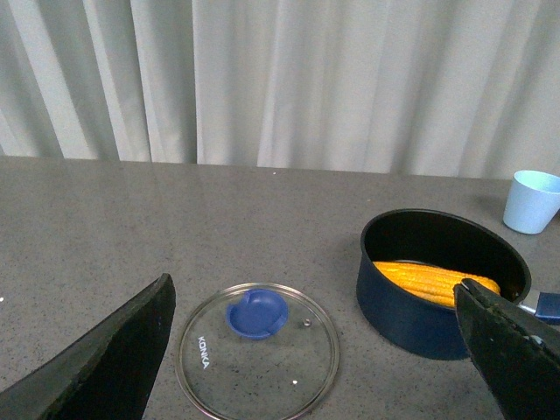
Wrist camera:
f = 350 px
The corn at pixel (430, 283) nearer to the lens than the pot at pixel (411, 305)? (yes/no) No.
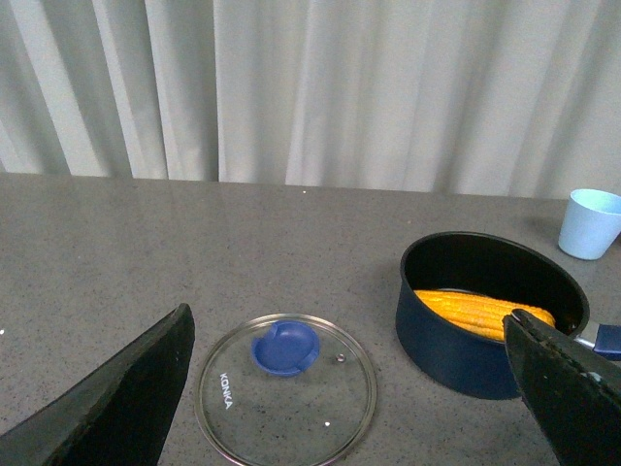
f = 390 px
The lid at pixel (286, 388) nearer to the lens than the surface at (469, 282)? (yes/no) Yes.
